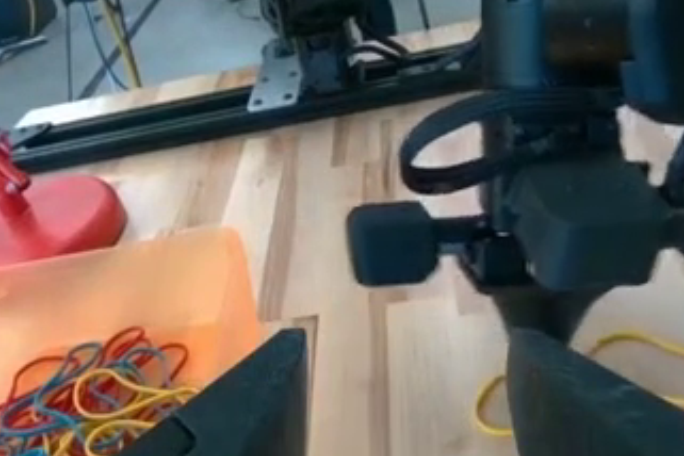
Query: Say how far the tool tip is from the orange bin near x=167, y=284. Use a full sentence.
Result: The orange bin lies roughly 0.355m from the fingertips.
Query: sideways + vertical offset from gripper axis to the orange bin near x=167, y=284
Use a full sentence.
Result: It's 0.126m to the left and 0.123m down in the gripper's frame.
